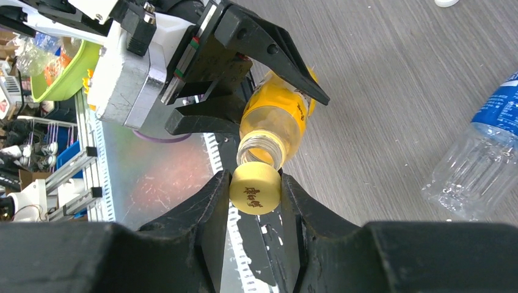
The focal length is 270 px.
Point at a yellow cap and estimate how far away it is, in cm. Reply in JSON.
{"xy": [256, 178], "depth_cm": 13.5}
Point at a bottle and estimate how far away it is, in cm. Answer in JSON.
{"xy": [473, 178], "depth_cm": 26.7}
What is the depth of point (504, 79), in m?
0.304
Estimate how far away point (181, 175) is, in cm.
55.4
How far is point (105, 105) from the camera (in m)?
0.132
